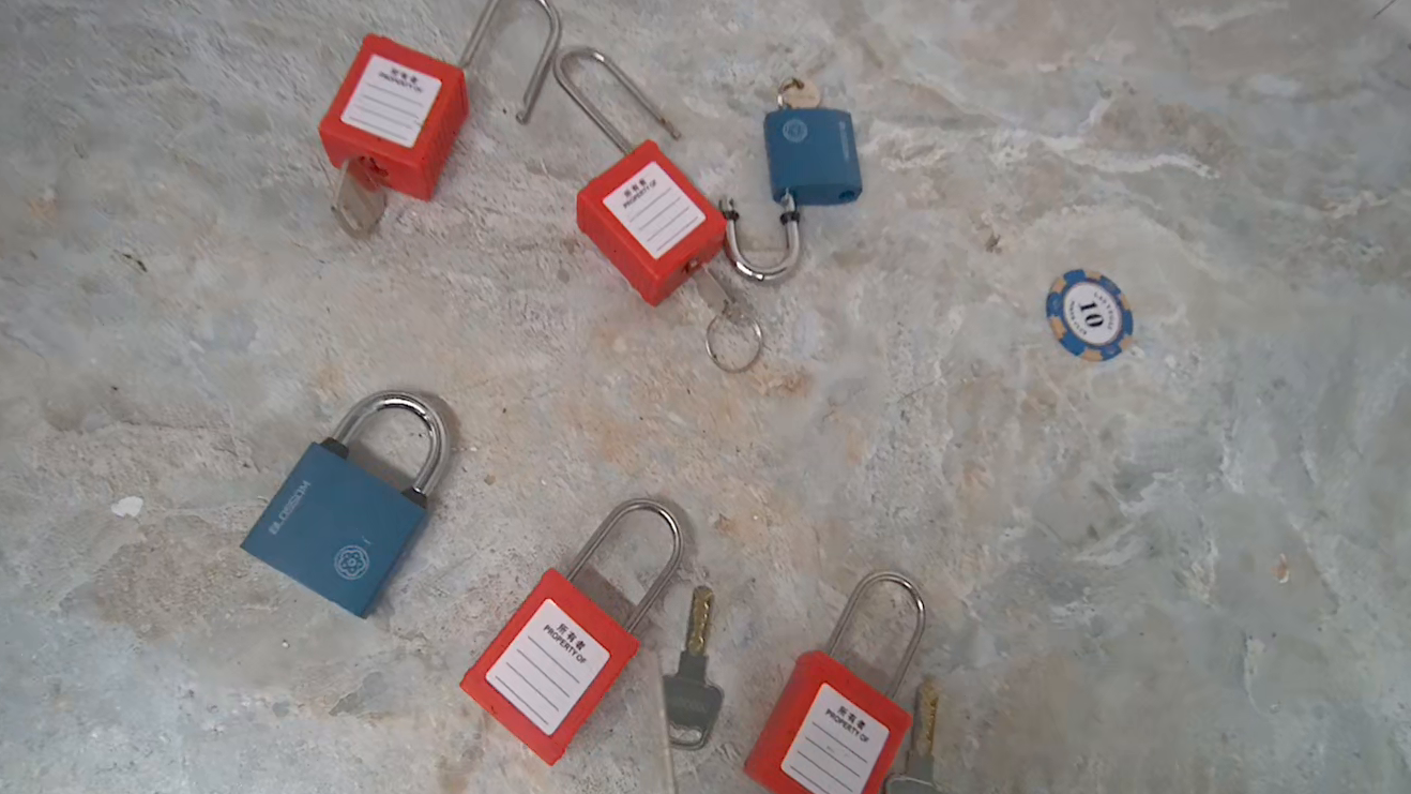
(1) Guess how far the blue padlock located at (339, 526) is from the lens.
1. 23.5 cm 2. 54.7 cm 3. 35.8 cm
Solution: 1.
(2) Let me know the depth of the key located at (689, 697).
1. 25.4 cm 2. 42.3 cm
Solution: 1.
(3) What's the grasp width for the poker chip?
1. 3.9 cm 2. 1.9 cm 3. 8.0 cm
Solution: 1.
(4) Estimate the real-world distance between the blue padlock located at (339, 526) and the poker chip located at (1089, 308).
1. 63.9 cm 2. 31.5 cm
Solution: 2.
